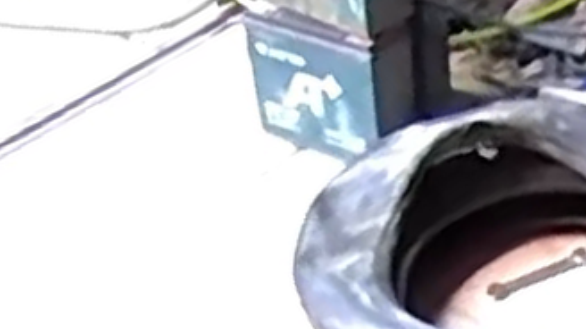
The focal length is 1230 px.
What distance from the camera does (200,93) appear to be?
1.647 meters

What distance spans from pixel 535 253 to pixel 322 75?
303 millimetres

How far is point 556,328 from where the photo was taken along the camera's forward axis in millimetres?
1199

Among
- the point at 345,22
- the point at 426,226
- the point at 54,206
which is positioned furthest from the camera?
the point at 54,206

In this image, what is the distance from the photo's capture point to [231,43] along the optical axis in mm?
1689

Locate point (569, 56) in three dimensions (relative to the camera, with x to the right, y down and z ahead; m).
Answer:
(0.336, -0.132, 1.492)

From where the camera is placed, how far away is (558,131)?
1.182 meters

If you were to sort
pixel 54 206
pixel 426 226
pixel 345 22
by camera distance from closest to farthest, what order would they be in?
pixel 426 226 < pixel 345 22 < pixel 54 206

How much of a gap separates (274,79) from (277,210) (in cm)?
15.1

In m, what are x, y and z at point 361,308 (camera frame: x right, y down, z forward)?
(0.057, 0.120, 1.025)

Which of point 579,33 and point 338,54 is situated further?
point 579,33

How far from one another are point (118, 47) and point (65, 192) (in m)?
0.339

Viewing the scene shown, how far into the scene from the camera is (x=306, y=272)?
1.088m

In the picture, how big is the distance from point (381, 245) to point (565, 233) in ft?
0.730

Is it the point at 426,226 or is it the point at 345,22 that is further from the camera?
the point at 345,22

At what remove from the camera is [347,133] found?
1.407 meters

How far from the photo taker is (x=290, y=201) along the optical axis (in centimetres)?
143.6

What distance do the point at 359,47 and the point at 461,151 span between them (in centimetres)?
18.2

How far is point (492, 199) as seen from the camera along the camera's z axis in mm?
1214

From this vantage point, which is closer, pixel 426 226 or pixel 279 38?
pixel 426 226

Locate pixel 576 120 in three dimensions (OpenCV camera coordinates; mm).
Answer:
(276, -43, 1193)

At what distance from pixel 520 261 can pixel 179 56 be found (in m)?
0.642

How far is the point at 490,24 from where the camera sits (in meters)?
1.550
